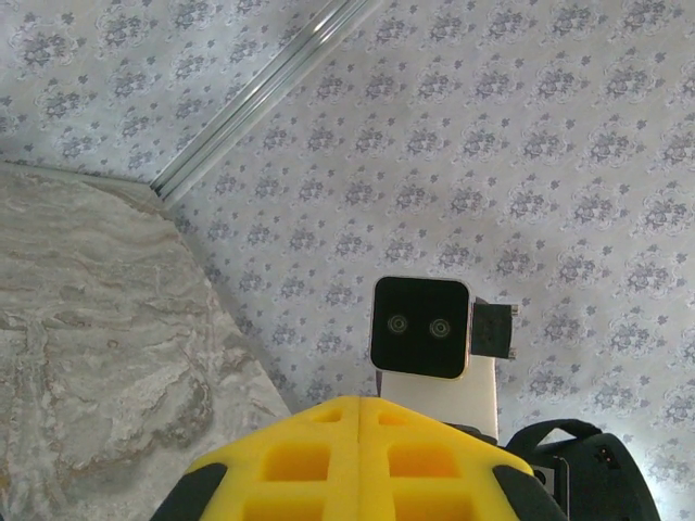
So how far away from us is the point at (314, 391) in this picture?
0.753 meters
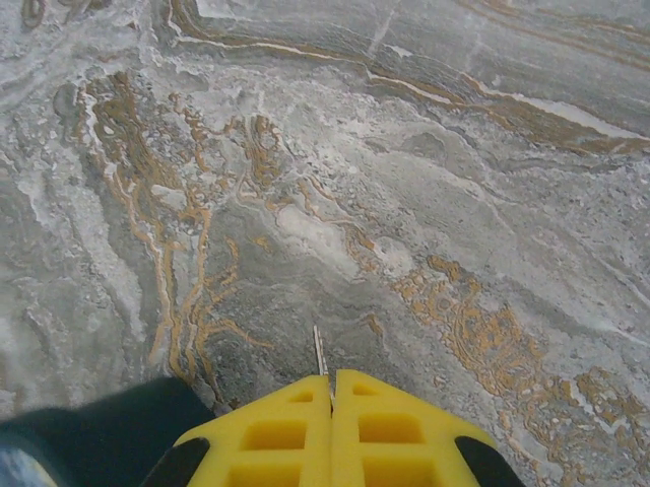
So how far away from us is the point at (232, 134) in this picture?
0.166 meters
